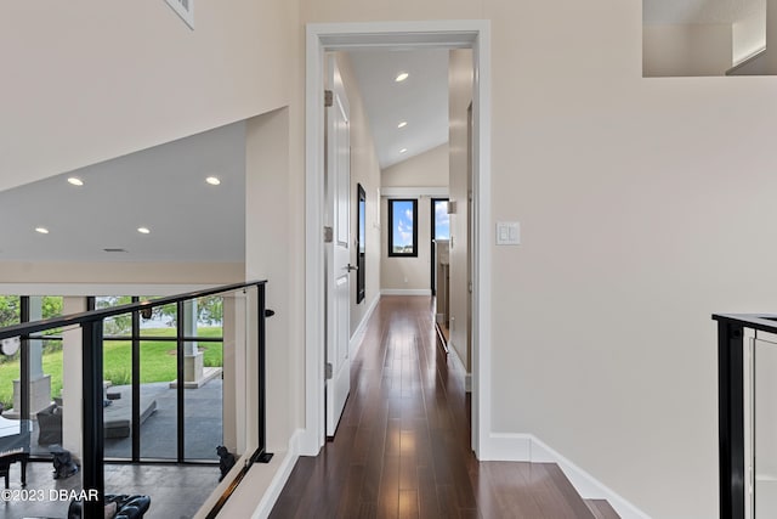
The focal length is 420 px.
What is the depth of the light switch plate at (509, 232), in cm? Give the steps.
Opposite edges: (495, 233), (520, 233)
Physical span ~ 12.6 cm
Span in pixels = 520 - 495 = 25 px
Distance = focal length * physical span / span in pixels = 420 * 12.6 / 25 = 211.7 cm
